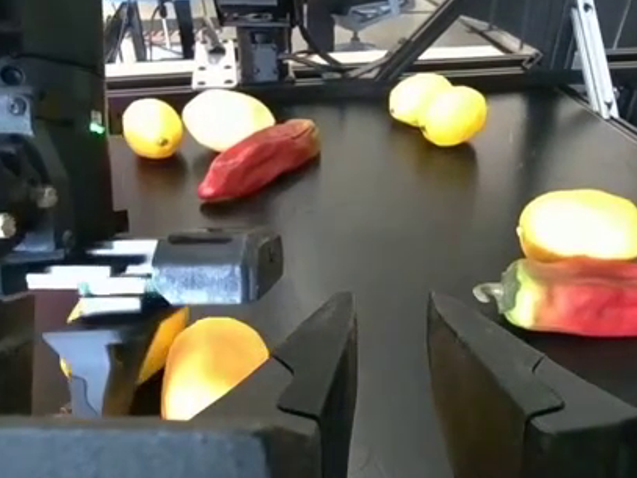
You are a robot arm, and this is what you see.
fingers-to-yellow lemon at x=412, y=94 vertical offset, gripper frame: Up 0.010 metres
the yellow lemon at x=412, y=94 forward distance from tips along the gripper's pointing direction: 0.419 metres
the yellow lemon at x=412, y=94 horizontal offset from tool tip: Right 0.049 metres
